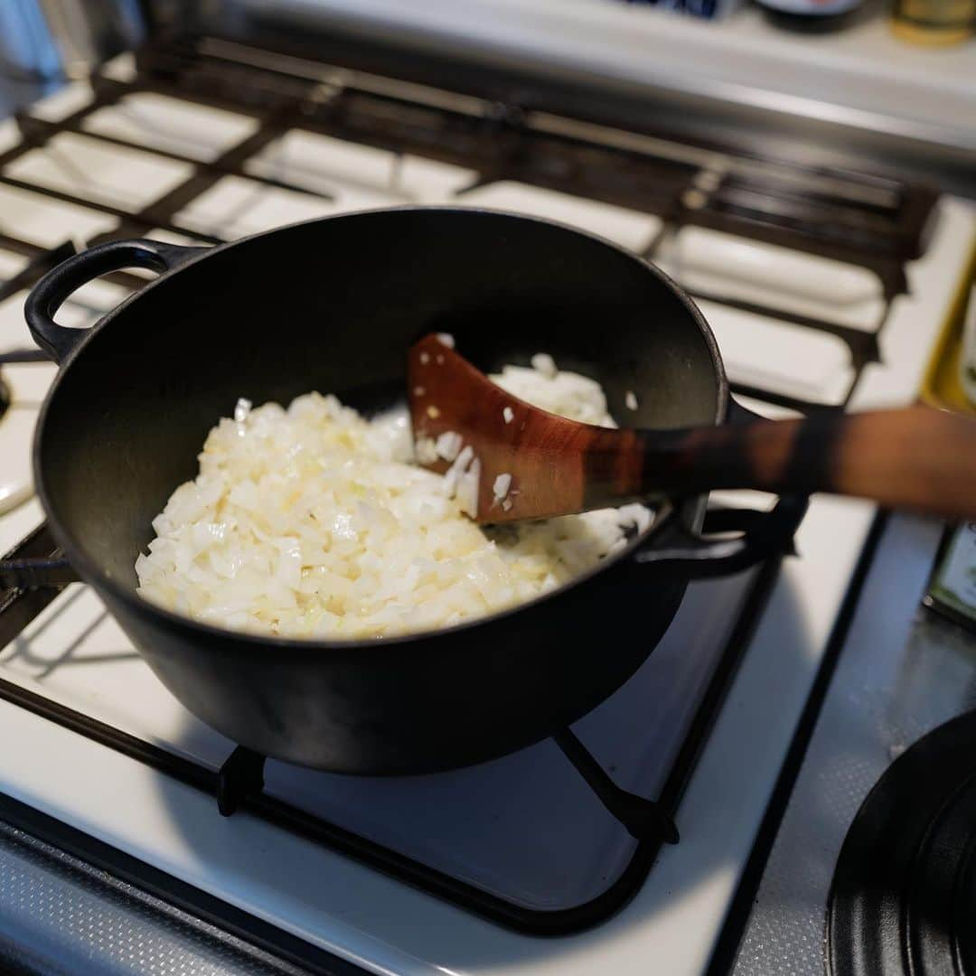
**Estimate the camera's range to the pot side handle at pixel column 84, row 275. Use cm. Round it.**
52cm

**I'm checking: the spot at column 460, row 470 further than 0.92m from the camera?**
no

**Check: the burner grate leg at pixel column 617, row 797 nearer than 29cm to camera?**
no

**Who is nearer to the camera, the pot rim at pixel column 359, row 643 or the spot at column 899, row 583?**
the pot rim at pixel column 359, row 643

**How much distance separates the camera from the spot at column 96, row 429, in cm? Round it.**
51cm

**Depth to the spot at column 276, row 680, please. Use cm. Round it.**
42cm

